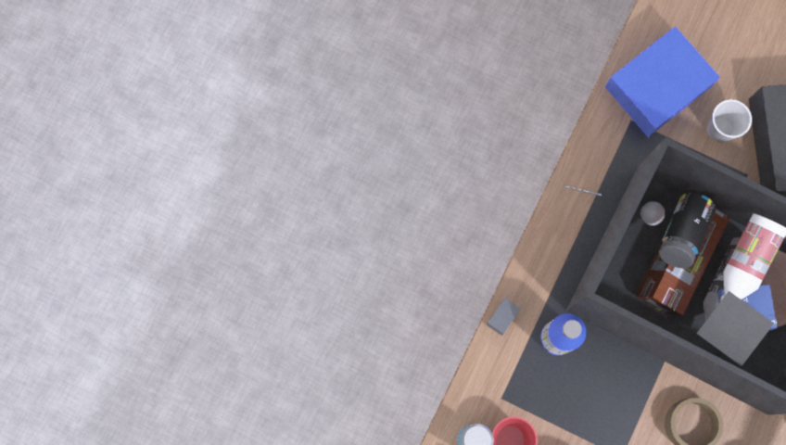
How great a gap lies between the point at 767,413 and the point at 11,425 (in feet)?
5.890

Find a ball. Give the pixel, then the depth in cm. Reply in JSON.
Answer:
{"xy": [652, 213], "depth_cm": 214.3}

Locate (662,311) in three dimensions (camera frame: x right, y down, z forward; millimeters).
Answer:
(484, 161, 2149)

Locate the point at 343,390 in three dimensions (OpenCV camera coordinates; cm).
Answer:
(-12.2, 41.4, 294.3)

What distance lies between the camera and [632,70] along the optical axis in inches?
85.46

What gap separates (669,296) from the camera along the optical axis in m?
2.086

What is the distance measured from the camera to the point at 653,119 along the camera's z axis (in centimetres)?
215.5

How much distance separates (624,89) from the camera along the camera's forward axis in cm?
216.4

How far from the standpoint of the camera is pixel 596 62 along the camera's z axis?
10.157 feet

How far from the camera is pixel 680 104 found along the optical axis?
7.086 feet

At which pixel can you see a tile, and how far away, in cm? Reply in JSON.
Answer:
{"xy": [735, 328], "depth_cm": 198.9}

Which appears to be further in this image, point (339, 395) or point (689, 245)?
point (339, 395)

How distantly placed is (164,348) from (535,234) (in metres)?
1.170

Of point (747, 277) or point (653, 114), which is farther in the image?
point (653, 114)

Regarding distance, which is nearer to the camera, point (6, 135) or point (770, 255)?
point (770, 255)

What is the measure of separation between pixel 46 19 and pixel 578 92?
4.569ft

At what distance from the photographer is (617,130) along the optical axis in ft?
7.273

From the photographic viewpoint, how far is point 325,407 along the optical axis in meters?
2.935

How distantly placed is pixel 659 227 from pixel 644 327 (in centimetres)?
29.9
